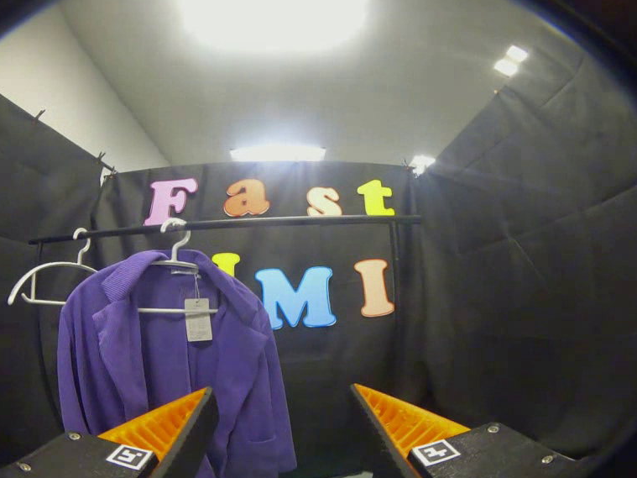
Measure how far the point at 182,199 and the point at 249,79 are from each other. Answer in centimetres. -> That's roughly 155.5 centimetres.
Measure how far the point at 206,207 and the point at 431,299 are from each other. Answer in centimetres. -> That's roughly 114.4 centimetres.
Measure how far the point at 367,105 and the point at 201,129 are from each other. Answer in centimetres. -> That's roughly 174.4 centimetres.
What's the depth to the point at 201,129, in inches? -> I'd estimate 99.6 inches.
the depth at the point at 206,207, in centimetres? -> Roughly 122.9 centimetres from the viewpoint.
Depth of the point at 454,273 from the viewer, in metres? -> That's 0.978 metres.
